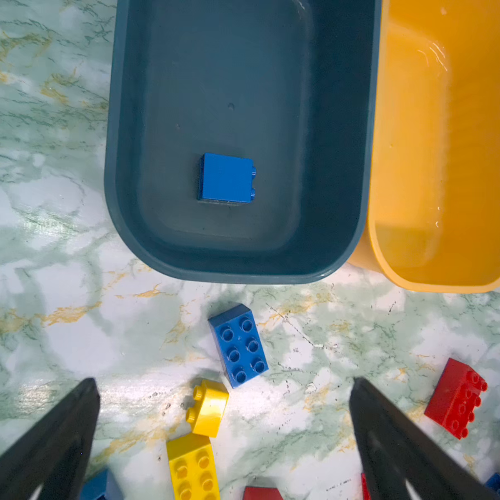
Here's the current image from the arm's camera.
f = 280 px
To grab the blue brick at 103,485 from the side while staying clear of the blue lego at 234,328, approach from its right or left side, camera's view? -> left
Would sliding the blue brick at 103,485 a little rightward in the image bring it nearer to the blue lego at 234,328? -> yes
